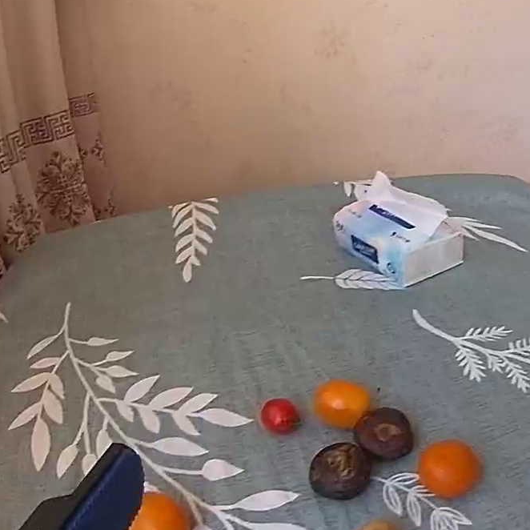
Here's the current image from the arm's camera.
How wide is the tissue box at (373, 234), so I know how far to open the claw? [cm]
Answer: 6.6 centimetres
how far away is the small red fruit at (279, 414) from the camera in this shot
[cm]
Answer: 35.3 centimetres
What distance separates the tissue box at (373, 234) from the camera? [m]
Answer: 0.533 metres
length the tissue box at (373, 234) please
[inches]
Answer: 5.9 inches
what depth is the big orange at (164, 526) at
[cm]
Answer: 26.5 centimetres
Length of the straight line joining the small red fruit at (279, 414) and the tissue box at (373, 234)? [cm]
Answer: 25.2 centimetres
